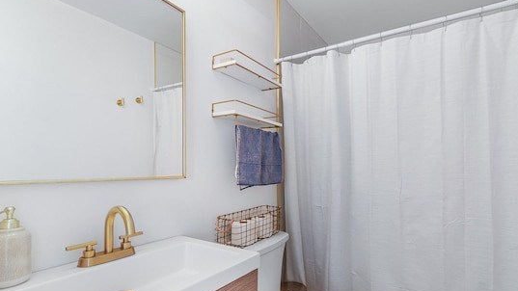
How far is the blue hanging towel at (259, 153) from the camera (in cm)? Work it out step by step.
Endpoints: (242, 125), (242, 189)
Actual size: about 36.3 cm
Apparent size = 189 - 125 = 64 px
Focal length: about 270 px
Distance from the camera = focal length * actual size / apparent size = 270 * 36.3 / 64 = 153.1 cm
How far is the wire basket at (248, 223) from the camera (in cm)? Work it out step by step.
Endpoints: (215, 235), (280, 219)
Actual size: about 34.5 cm
Apparent size = sqrt((280 - 215)^2 + (235 - 219)^2) = 67 px
Distance from the camera = focal length * actual size / apparent size = 270 * 34.5 / 67 = 139.0 cm
